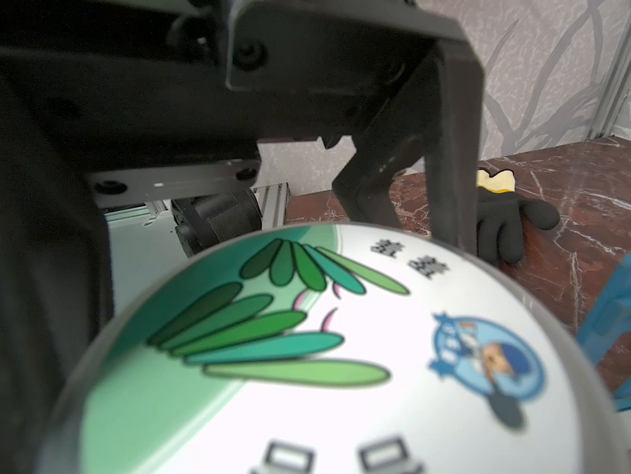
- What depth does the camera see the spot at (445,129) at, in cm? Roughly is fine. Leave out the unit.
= 7
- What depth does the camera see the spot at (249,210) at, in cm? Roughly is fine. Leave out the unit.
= 30
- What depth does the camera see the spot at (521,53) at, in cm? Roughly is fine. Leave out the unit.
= 50
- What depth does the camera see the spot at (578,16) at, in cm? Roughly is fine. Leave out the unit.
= 47
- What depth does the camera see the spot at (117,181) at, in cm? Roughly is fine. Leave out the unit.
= 8
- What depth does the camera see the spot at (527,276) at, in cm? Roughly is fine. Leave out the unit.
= 30
